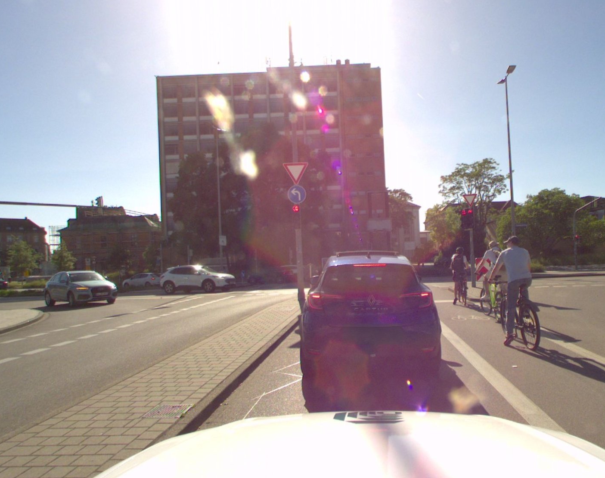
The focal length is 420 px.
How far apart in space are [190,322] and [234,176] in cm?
4423

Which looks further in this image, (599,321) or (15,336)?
(15,336)

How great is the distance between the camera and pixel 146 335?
943 centimetres

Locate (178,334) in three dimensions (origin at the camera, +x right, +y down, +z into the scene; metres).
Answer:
(-2.52, 1.98, 9.17)

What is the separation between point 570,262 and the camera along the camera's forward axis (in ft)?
132

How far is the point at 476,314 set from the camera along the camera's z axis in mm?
9758

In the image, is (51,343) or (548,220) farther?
(548,220)

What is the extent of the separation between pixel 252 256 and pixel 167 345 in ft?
155

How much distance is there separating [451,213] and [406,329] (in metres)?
69.4

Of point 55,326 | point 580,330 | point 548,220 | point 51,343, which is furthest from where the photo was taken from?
point 548,220

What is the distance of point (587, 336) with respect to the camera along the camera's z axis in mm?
6774

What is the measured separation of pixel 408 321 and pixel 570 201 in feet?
137

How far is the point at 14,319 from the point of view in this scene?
1520 cm

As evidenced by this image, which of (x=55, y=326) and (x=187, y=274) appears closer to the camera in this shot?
(x=55, y=326)

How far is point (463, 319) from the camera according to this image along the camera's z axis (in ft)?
29.8

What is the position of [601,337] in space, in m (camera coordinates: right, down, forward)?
(5.29, 1.72, 6.67)

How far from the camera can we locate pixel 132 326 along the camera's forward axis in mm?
11360

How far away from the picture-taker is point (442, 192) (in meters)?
65.8

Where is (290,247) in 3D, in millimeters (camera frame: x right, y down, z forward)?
(-1148, 1068, 53711)

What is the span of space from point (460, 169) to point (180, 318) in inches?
2369

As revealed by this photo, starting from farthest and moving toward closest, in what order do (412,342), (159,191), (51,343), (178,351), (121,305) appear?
1. (159,191)
2. (121,305)
3. (51,343)
4. (178,351)
5. (412,342)

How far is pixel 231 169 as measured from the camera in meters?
55.4

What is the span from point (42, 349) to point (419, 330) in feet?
25.1
